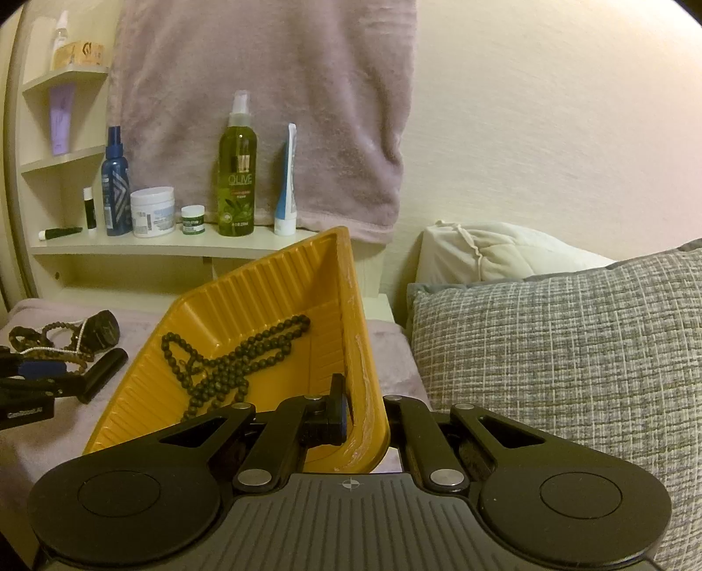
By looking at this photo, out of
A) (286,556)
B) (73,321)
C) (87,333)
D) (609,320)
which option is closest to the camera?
(286,556)

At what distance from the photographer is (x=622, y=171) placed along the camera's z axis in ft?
1.381

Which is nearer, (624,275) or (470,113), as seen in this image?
(624,275)

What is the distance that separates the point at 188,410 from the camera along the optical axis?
0.228m

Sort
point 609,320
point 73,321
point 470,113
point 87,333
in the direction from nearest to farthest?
point 609,320
point 87,333
point 73,321
point 470,113

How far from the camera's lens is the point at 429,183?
437 mm

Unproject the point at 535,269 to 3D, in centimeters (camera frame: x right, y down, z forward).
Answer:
(21.1, -4.2, 33.9)

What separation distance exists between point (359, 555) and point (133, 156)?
1.590ft

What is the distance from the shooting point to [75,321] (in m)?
0.324

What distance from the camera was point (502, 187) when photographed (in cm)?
44.3

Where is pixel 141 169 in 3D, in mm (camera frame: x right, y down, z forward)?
(-284, -183, 349)

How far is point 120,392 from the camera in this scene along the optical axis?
172mm

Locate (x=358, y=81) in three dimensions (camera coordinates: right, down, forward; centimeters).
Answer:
(0.6, -26.6, 32.6)

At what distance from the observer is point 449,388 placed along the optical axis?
0.291 meters

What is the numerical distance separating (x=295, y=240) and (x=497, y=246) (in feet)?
0.792

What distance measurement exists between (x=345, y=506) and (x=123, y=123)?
1.626 ft

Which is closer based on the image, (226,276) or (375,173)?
(226,276)

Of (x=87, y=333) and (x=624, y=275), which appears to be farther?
(x=87, y=333)

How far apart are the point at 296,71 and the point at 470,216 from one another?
318mm

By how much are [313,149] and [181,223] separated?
20.5 cm

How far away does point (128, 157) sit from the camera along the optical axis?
0.338 m

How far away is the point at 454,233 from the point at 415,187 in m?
0.090

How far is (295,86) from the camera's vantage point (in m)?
0.325
